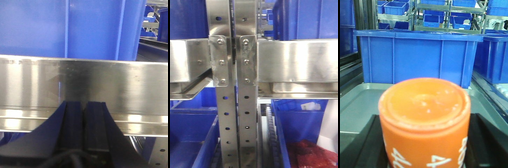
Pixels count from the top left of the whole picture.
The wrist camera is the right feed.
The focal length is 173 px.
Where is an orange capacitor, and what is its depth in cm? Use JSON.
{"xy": [424, 119], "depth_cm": 7.2}
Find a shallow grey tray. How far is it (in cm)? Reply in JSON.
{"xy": [343, 113], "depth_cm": 37.0}
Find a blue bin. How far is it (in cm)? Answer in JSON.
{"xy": [416, 56], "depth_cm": 49.0}
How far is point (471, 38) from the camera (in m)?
0.465
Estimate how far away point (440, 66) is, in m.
0.500
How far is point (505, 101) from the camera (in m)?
0.429
